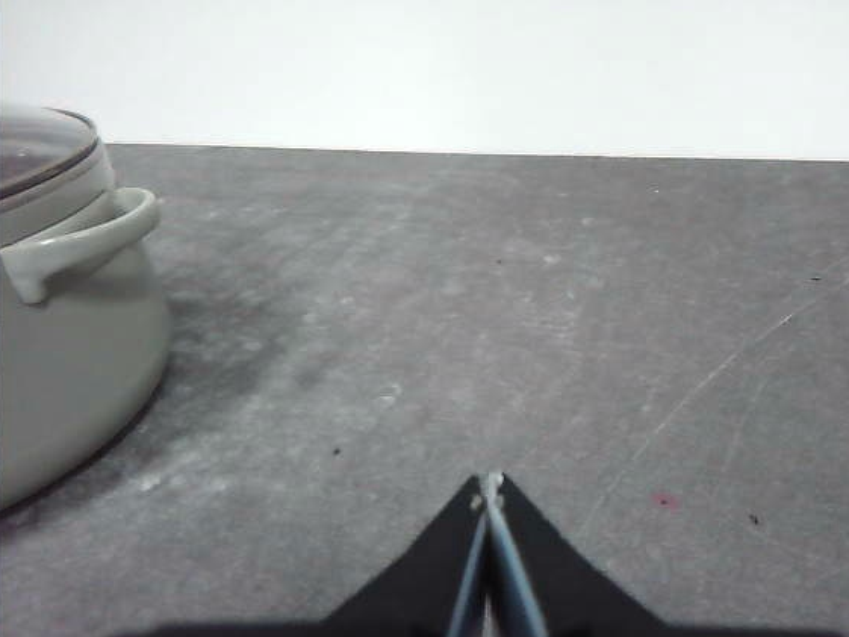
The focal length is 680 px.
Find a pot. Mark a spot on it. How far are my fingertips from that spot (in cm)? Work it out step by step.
Where the fingertips would meet: at (488, 492), depth ≈ 13.4 cm
Pot: at (80, 310), depth ≈ 29.9 cm
Ahead = object depth - fingertip depth = 29.9 - 13.4 = 16.5 cm
Right of the fingertips ≈ -17.8 cm
Down from the fingertips ≈ -4.8 cm
Total distance = sqrt(ahead^2 + right^2 + down^2) = sqrt(16.5^2 + (-17.8)^2 + (-4.8)^2) = 24.7 cm
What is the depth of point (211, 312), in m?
0.474
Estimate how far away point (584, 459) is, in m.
0.327
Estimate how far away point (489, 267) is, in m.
0.518
